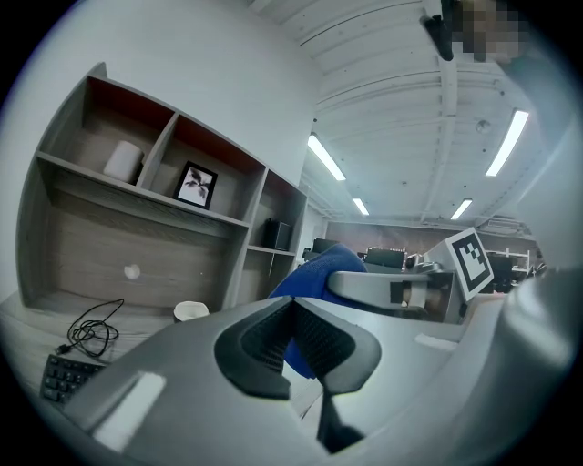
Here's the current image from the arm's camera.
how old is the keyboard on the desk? Can't tell the keyboard's age from a photo.
In this image, which is closer: the spot at (x=398, y=127) or the spot at (x=379, y=297)? Reply in plain English. I'd say the spot at (x=379, y=297).
How far is the cloth at (x=310, y=268) from me, looking through this camera? Measure in m. Reply in plain English. About 0.15 meters.
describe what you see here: A wide-angle gripper view of a desk with a grey wooden shelf unit, a framed picture, a white cup, a black cable and a keyboard, with blue fabric near a second robot gripper and a bright white-ceilinged room behind.
Which has the larger depth value, the spot at (x=356, y=173) or the spot at (x=250, y=188)? Reply in plain English. The spot at (x=356, y=173) is further.
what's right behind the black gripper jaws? Something blue, looks like cloth
Give me the depth of the spot at (x=366, y=258). Measure in m. Reply in plain English. The depth is 2.24 meters.
